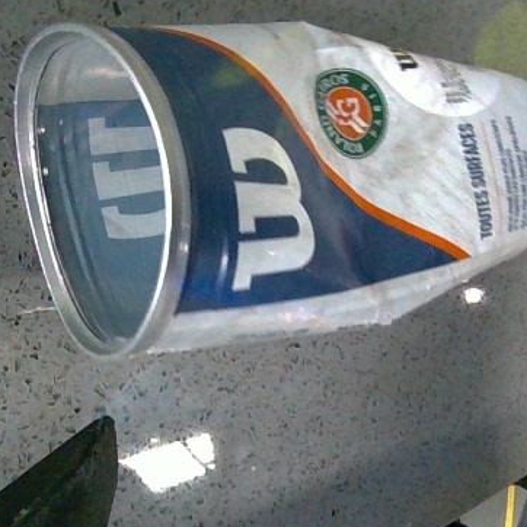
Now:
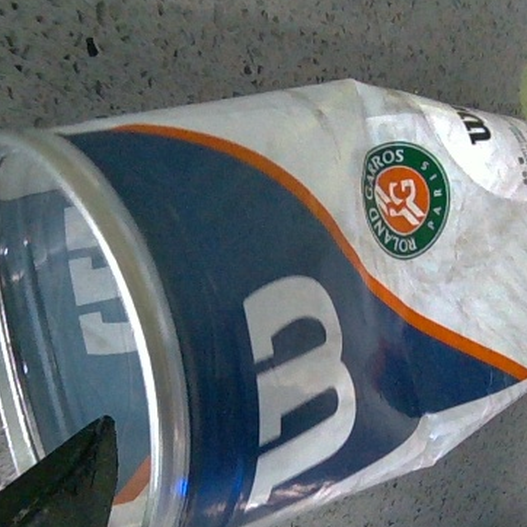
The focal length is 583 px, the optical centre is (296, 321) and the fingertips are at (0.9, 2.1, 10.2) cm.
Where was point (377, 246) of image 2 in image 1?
[330, 145]
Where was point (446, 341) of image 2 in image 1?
[392, 224]
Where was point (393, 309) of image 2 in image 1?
[346, 193]
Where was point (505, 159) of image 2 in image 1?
[430, 83]
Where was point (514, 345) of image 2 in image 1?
[450, 230]
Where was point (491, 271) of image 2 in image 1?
[426, 171]
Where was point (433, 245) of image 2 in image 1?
[376, 149]
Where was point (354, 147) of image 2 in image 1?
[307, 70]
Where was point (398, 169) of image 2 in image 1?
[343, 90]
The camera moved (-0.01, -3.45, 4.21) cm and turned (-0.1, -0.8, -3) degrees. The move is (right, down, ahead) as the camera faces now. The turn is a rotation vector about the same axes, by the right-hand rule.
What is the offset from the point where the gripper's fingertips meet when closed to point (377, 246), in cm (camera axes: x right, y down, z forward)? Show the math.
Same point in image 1: (330, 145)
Lens distortion: small
Corrected for the turn = (330, 145) rotated by (0.1, 0.8, 3) degrees = (347, 146)
Parallax in y = 146 - 246 = -100 px
Pixels from centre = 146 - 321 = -175 px
Depth = (focal length * move down - pixels from centre * move ahead) / parallax = (583 * (-3.45) - (-175) * 4.21) / (-100) = (-2011.35 - (-736.75)) / (-100) = -1274.6 / (-100) = 12.7 cm
Right of the camera = (x - centre x) * depth / focal length = (377 - 296) * 12.7 / 583 = 1.8 cm
Down from the camera = (y - centre y) * depth / focal length = (246 - 321) * 12.7 / 583 = -1.6 cm
From the fingertips = (right, down, depth) - fingertips = (1.8, -1.6, 12.7) - (0.9, 2.1, 10.2) = (0.9, -3.7, 2.5) cm
Is that point where the fingertips would close? no
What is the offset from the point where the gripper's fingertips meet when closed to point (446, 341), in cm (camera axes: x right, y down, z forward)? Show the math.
Same point in image 1: (392, 224)
Lens distortion: small
Corrected for the turn = (392, 224) rotated by (0.1, 0.8, 3) degrees = (405, 228)
Parallax in y = 228 - 341 = -113 px
Pixels from centre = 228 - 321 = -93 px
Depth = (focal length * move down - pixels from centre * move ahead) / parallax = (583 * (-3.45) - (-93) * 4.21) / (-113) = (-2011.35 - (-391.53)) / (-113) = -1619.82 / (-113) = 14.3 cm
Right of the camera = (x - centre x) * depth / focal length = (446 - 296) * 14.3 / 583 = 3.7 cm
Down from the camera = (y - centre y) * depth / focal length = (341 - 321) * 14.3 / 583 = 0.5 cm
From the fingertips = (right, down, depth) - fingertips = (3.7, 0.5, 14.3) - (0.9, 2.1, 10.2) = (2.8, -1.6, 4.1) cm
Is that point where the fingertips would close? no
